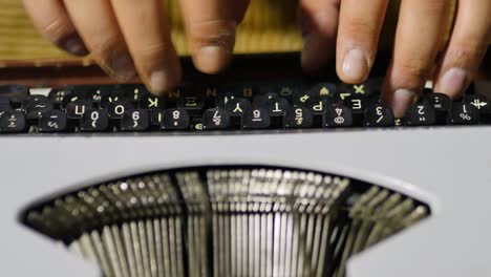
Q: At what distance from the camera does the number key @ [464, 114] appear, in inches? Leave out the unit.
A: 15.1
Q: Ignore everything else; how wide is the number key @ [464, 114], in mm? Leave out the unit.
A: 13
